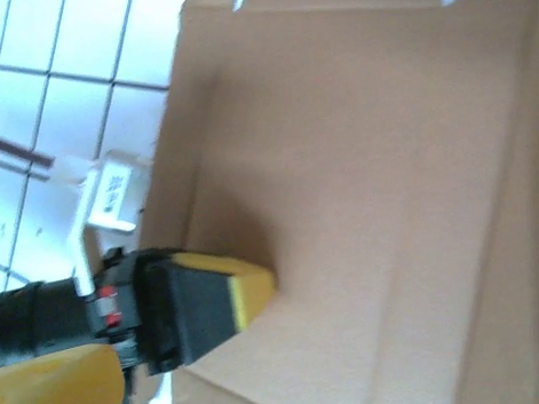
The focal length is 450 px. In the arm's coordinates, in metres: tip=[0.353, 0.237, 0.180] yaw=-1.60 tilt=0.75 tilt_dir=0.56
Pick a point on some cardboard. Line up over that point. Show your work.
Cardboard: pixel (450, 177)
Spot straight below the gripper: (482, 303)
Offset right in the picture ≈ -0.013 m
Offset up in the picture ≈ 0.069 m
Picture right, in the arm's axes = (cos(yaw), sin(yaw)) = (cos(-1.60), sin(-1.60)) = (-0.029, -1.000)
Picture up, in the arm's axes = (-sin(yaw), cos(yaw)) = (1.000, -0.029)
Move = offset right · picture right + offset up · picture up = -0.013 · (-0.029, -1.000) + 0.069 · (1.000, -0.029) = (0.069, 0.011) m
Target = tip + move = (0.353, 0.237) + (0.069, 0.011) = (0.422, 0.248) m
Length of the move = √(0.069² + 0.011²) = 0.070 m
Lined up to begin with (within 0.02 m)? 0.070 ≥ 0.02, so no
